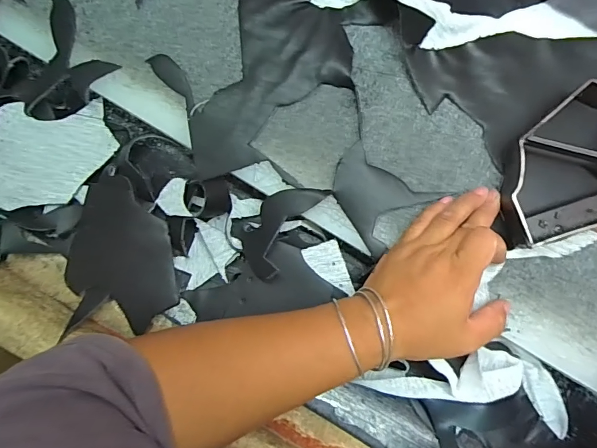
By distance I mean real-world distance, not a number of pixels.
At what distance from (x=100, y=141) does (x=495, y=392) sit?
43.0 cm

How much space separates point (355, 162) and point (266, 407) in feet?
0.693

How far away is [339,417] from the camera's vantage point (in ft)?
1.179

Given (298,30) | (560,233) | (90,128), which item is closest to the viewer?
(560,233)

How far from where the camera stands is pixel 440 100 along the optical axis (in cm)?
35.7

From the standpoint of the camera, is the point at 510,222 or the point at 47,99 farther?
the point at 47,99

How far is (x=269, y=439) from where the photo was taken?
1.152ft

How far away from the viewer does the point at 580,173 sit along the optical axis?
34.8 cm

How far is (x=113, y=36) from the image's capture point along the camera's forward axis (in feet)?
1.220

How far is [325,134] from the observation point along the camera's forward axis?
1.185ft

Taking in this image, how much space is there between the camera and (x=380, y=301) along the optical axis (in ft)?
1.012

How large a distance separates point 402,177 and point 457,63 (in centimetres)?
10.9

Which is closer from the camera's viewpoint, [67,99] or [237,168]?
[237,168]

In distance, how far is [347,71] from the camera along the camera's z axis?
0.357m

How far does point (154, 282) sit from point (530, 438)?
1.237ft

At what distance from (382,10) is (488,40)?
0.097 metres

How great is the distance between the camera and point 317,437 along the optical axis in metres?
0.368

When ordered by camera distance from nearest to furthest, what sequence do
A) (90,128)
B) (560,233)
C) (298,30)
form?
(560,233), (298,30), (90,128)

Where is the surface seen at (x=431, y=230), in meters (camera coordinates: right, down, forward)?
(0.109, 0.005, 0.328)

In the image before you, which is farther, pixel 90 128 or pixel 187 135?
pixel 90 128

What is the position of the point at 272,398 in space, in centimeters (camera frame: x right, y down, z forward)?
(-1.7, 11.6, 27.0)

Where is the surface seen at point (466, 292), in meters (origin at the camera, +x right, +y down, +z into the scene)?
(0.124, 0.050, 0.295)

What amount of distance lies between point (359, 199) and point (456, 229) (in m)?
0.085
